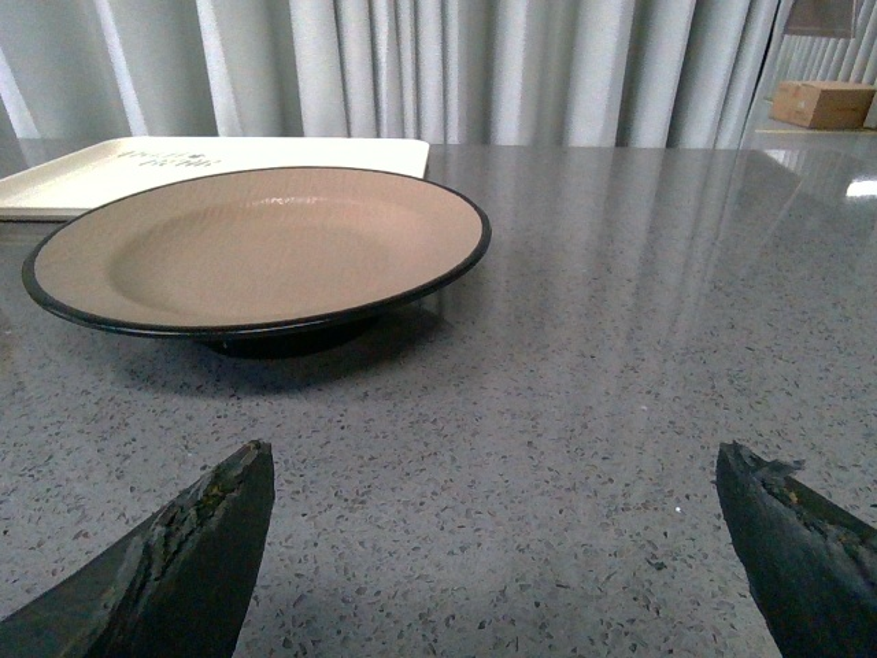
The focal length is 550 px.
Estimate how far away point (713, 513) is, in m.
0.18
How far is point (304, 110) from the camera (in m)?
0.69
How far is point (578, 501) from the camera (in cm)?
18.7
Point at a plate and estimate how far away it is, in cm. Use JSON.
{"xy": [262, 247], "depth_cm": 33.2}
